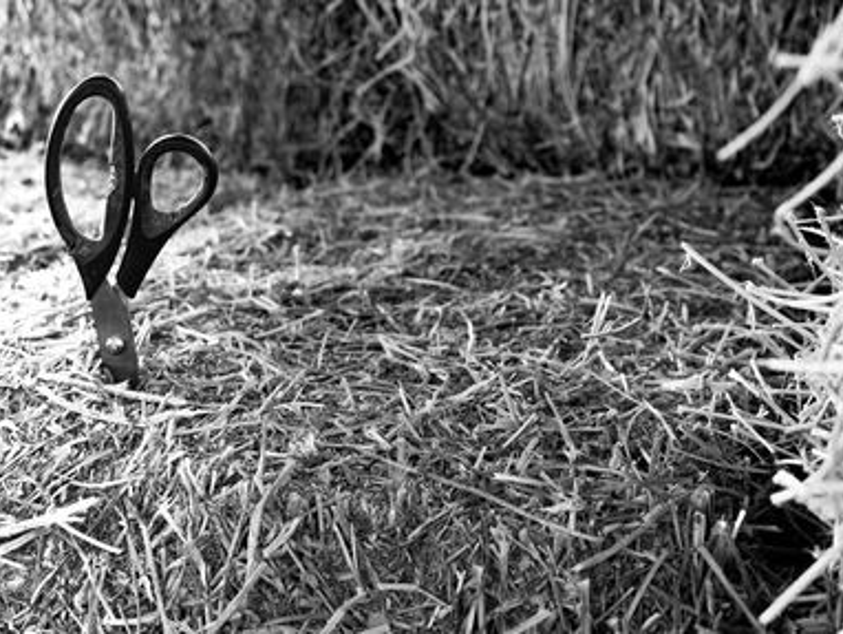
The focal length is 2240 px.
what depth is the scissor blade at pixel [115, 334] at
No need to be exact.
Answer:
About 999 millimetres.
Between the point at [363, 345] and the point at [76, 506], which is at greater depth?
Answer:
The point at [363, 345].
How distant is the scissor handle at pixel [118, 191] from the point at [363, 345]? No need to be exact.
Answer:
About 146 millimetres.
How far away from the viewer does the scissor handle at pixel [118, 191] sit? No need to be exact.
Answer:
About 987 millimetres.
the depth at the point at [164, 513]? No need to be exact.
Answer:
About 917 millimetres.
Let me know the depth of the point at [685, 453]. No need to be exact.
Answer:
About 940 millimetres.
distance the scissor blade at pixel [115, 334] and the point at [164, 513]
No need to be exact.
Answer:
About 113 millimetres.
